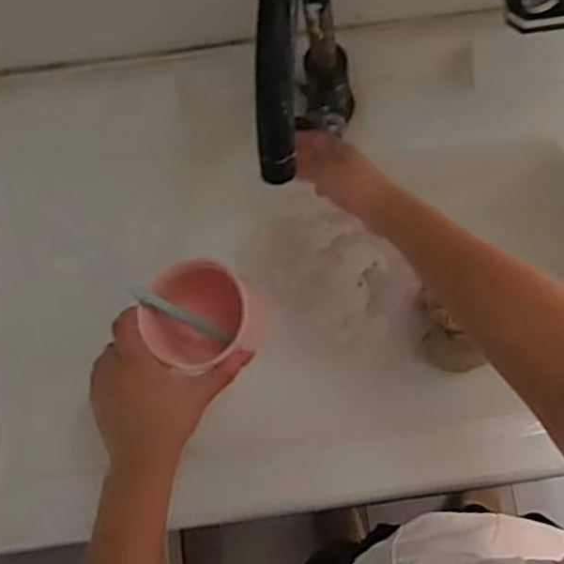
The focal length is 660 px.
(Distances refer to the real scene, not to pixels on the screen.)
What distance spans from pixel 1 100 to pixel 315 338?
1.331ft

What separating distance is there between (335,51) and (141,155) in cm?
24.1

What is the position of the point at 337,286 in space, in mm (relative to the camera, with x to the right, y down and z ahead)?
(65, 5, 746)

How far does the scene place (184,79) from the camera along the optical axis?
28.22 inches

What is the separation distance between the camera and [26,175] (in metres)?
0.706

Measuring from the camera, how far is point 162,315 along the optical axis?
1.756 feet

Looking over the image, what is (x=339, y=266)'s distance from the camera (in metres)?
0.756

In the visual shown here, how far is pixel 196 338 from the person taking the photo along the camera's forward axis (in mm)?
534

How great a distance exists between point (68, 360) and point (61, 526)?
0.505 feet

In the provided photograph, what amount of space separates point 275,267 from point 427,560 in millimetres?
455

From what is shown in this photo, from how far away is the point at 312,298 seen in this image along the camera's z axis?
0.739 meters

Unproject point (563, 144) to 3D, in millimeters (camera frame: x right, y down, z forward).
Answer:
(297, -144, 669)

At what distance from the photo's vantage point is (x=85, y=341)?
0.688 metres

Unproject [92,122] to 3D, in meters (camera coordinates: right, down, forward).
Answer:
(-0.194, -0.167, 0.718)

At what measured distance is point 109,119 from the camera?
71.8 centimetres

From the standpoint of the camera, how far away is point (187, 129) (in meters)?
0.723

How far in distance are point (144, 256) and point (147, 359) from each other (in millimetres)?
227

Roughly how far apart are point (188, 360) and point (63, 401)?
20.8 centimetres

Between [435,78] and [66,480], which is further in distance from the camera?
[435,78]
